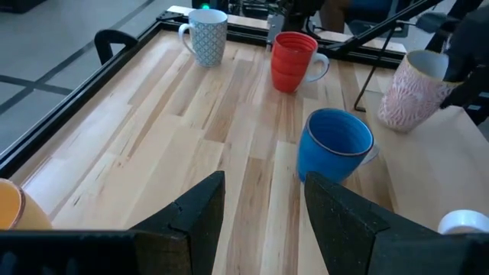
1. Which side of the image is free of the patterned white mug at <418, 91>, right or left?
left
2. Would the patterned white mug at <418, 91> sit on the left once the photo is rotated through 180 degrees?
yes
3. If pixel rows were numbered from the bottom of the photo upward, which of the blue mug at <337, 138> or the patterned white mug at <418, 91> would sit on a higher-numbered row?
the patterned white mug
